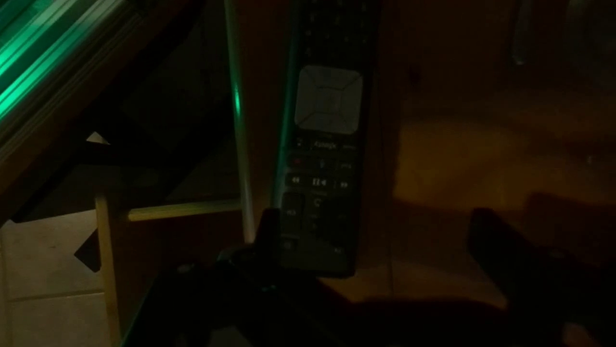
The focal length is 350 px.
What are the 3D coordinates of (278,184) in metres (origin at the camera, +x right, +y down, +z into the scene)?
(-0.017, 0.005, 0.190)

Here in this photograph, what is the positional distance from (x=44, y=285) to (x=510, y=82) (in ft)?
4.14

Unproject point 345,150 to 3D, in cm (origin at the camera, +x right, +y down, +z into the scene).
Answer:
(1.9, -1.3, 18.8)

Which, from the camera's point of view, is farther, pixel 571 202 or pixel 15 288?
pixel 15 288

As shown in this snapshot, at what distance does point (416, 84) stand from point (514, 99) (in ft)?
0.21

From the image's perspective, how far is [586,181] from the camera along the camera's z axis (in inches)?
9.24

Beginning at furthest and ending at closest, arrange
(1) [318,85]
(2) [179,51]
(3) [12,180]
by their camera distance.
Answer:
1. (2) [179,51]
2. (3) [12,180]
3. (1) [318,85]

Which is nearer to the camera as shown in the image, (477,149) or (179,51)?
(477,149)

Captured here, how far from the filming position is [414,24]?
217 millimetres

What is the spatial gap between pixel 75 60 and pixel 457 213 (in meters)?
0.29

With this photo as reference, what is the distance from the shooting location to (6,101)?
0.25 meters

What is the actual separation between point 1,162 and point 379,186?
0.970ft

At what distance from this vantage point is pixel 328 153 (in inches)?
7.37

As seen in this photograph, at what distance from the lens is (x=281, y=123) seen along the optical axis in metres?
0.19

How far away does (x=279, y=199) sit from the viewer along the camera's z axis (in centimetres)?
18.9

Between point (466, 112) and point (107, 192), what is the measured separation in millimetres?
301

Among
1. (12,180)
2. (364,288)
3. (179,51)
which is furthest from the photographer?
(179,51)

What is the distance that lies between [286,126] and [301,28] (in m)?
0.05

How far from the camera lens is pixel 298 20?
18.6cm

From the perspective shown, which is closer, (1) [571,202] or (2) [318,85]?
(2) [318,85]

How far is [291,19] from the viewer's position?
7.48 inches

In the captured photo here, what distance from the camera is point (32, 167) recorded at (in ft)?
1.09

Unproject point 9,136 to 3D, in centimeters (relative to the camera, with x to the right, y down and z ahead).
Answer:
(-22.7, -2.9, 26.7)
